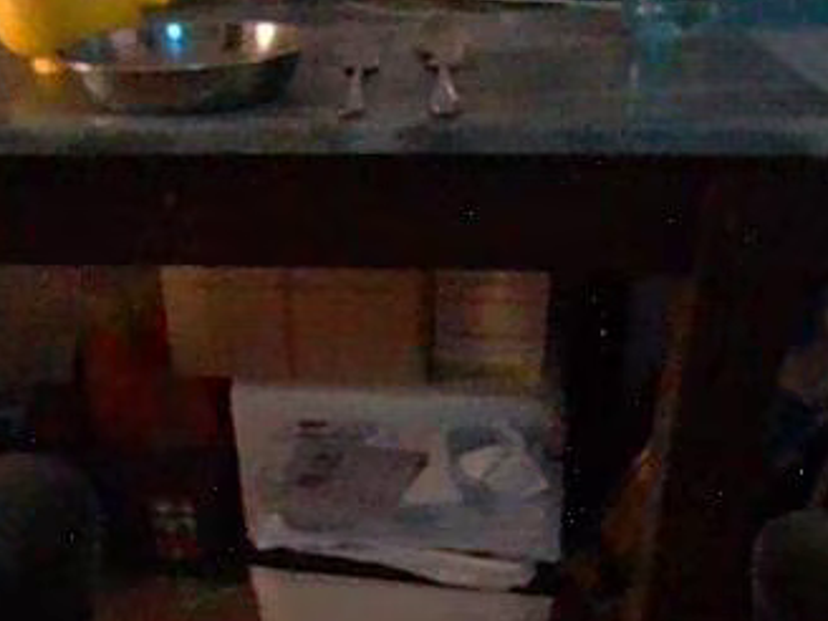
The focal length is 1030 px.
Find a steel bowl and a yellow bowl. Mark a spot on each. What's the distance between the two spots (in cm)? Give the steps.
Steel bowl: at (225, 69), depth: about 56.3 cm
Yellow bowl: at (41, 11), depth: about 64.8 cm
Difference in the image plane: about 14.6 cm
Depth difference = 64.8 - 56.3 = 8.5 cm
Total distance = sqrt(difference in the image plane^2 + depth difference^2) = sqrt(14.6^2 + 8.5^2) = 16.9 cm
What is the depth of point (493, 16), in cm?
82.1
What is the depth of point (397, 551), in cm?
96.4
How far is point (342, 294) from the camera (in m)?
1.103
